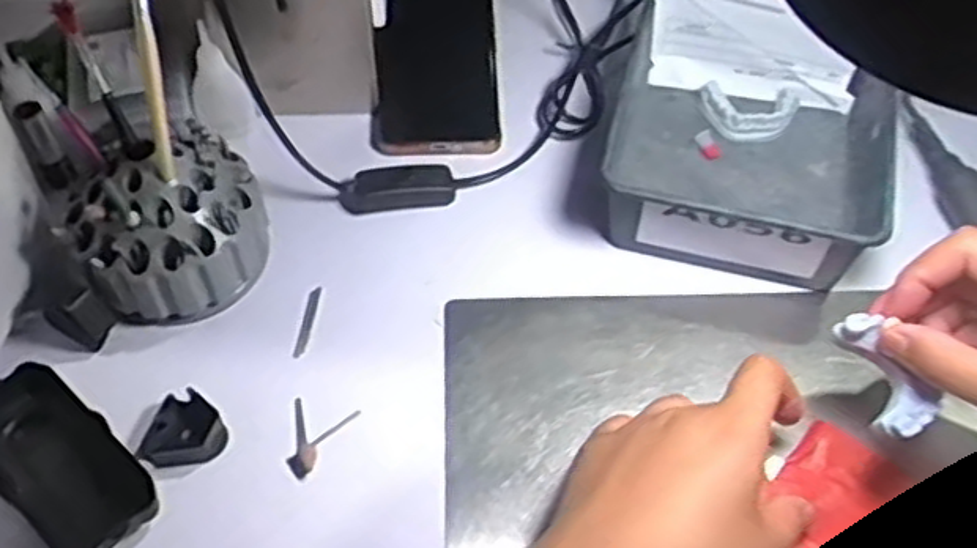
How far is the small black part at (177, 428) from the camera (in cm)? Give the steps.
Edges: (141, 440), (228, 440)
Physical size ≈ 4.4 cm
Size in pixels = 228 - 141 = 87 px
Focal length ≈ 960 px
Distance = focal length * physical size / size in pixels = 960 * 4.4 / 87 = 48.6 cm
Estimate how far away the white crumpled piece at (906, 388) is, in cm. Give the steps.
Edges: (839, 322), (923, 430)
Physical size ≈ 6.4 cm
Size in pixels = sqrt((923 - 839)^2 + (430 - 322)^2) = 137 px
Distance = focal length * physical size / size in pixels = 960 * 6.4 / 137 = 44.8 cm
